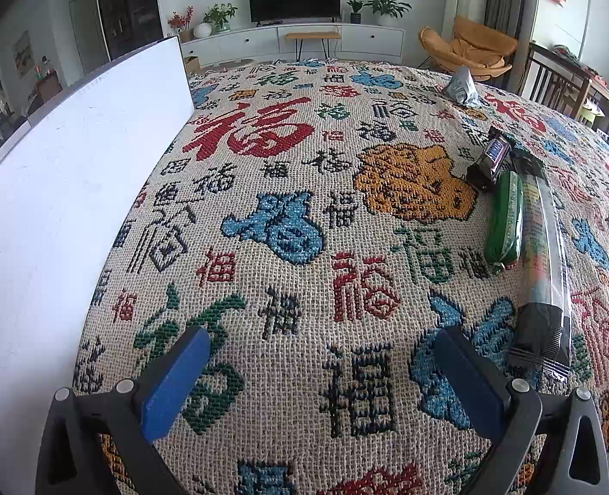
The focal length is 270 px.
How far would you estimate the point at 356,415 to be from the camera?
0.293 feet

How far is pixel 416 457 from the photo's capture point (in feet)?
0.245

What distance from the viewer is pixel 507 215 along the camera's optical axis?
119mm

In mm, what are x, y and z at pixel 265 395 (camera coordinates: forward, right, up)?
(96, -17, -60)

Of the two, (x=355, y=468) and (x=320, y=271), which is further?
(x=320, y=271)

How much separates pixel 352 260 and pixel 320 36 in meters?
2.475

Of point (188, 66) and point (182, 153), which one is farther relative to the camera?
point (188, 66)

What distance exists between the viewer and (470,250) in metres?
0.133

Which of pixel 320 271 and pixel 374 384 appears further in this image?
pixel 320 271

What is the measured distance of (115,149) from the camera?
0.144 metres

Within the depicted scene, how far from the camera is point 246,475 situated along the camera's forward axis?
7.5cm

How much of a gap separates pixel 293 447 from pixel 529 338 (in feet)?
0.388

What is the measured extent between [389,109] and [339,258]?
0.657 ft

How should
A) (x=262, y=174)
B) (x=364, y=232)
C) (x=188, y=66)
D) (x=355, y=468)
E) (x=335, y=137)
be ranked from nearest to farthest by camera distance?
(x=355, y=468) < (x=364, y=232) < (x=262, y=174) < (x=335, y=137) < (x=188, y=66)

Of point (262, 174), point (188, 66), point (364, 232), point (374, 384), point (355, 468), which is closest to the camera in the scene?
point (355, 468)

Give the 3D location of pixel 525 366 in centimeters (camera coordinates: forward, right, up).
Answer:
(8.7, 10.8, -5.9)

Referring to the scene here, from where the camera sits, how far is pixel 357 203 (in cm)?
15.9

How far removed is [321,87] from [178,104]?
0.168m

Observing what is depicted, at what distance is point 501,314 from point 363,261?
0.081m

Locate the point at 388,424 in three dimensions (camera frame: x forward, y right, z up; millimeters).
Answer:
(86, 33, -71)

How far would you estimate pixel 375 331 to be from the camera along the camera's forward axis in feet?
0.363

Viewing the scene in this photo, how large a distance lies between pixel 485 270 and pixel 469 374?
0.078m

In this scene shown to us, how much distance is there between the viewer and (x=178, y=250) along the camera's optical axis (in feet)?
0.473
